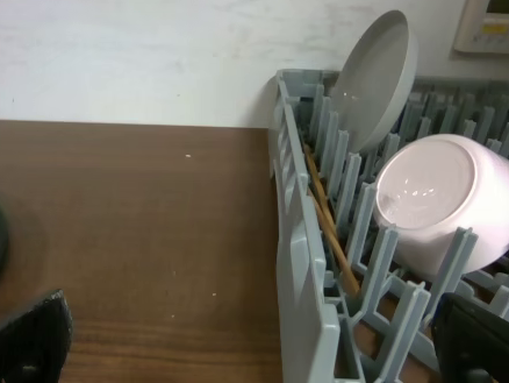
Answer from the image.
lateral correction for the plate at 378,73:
right
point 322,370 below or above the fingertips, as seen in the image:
below
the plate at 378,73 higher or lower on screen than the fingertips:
higher
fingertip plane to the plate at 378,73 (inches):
14
